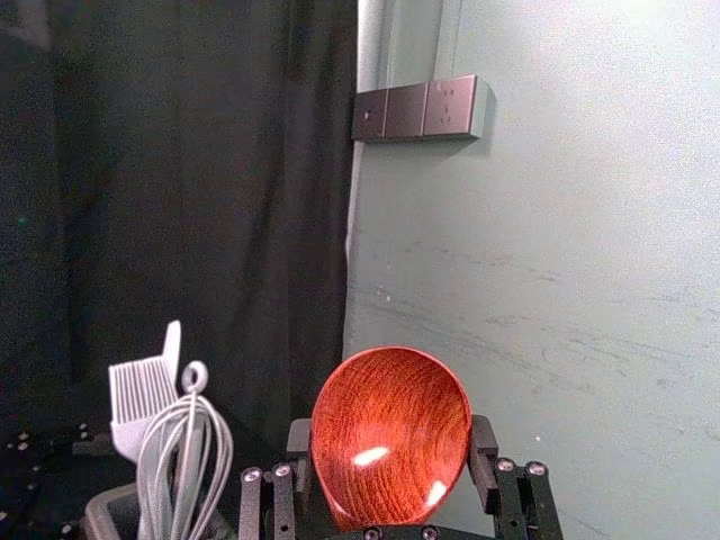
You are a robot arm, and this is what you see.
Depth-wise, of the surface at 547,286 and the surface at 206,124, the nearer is the surface at 547,286.
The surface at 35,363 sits 68.7 cm from the camera.
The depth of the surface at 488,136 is 69.1 cm.
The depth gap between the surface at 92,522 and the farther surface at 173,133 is 49.7 cm.
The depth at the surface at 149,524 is 22.8 cm.
